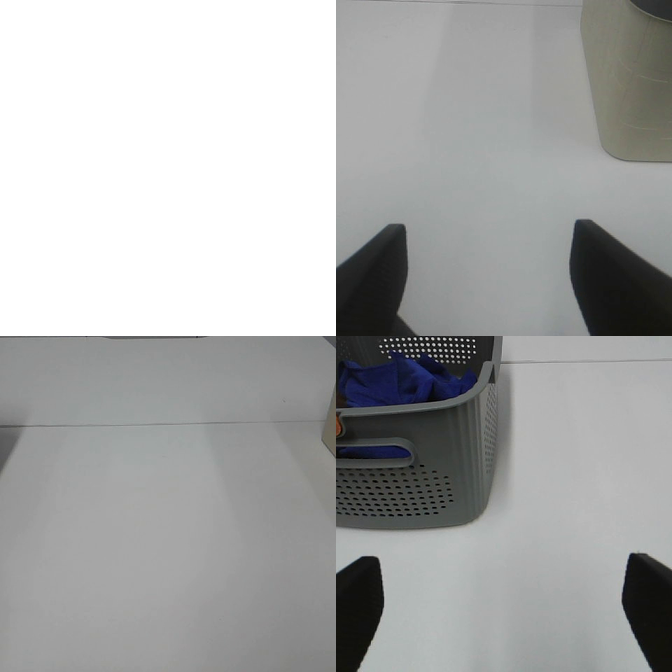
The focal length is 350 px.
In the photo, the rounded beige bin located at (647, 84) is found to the right of the gripper.
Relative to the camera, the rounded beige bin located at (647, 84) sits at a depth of 13 inches.
